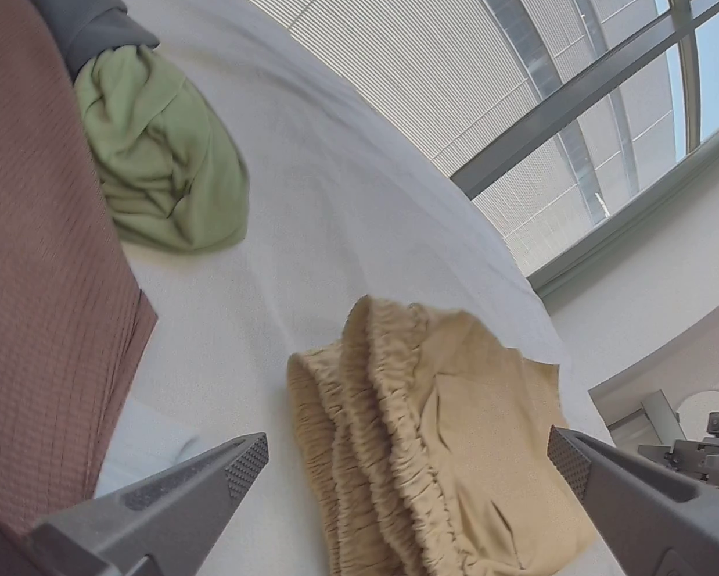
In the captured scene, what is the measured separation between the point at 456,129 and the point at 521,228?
29.41 inches

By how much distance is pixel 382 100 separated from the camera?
106.3 cm

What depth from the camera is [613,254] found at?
157.6 centimetres

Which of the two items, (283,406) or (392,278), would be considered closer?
(283,406)

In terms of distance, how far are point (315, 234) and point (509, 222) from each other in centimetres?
162.0

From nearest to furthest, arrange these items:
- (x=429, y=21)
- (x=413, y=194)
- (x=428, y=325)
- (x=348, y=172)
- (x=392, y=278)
(x=428, y=325), (x=392, y=278), (x=348, y=172), (x=413, y=194), (x=429, y=21)

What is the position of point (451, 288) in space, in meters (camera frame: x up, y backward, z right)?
(0.000, -0.387, 0.122)

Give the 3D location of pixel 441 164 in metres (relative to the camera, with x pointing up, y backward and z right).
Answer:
(0.595, -1.347, 0.384)

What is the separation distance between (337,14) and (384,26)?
0.558ft

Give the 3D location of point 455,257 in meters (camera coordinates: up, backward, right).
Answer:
(0.052, -0.489, 0.160)

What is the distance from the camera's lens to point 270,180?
0.234 meters

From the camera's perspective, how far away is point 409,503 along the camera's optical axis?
8.7 cm

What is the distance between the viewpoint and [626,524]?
42mm

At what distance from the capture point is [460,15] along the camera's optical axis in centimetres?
81.4

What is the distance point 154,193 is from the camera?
12.8 cm

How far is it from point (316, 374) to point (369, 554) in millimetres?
74

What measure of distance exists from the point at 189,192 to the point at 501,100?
1428mm

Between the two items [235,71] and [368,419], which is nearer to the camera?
[368,419]

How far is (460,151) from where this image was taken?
51.14 inches

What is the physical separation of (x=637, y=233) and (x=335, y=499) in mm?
2320

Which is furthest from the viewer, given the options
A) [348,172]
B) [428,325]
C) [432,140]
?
[432,140]

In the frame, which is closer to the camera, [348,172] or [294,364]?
[294,364]

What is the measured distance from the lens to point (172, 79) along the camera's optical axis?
0.147 meters
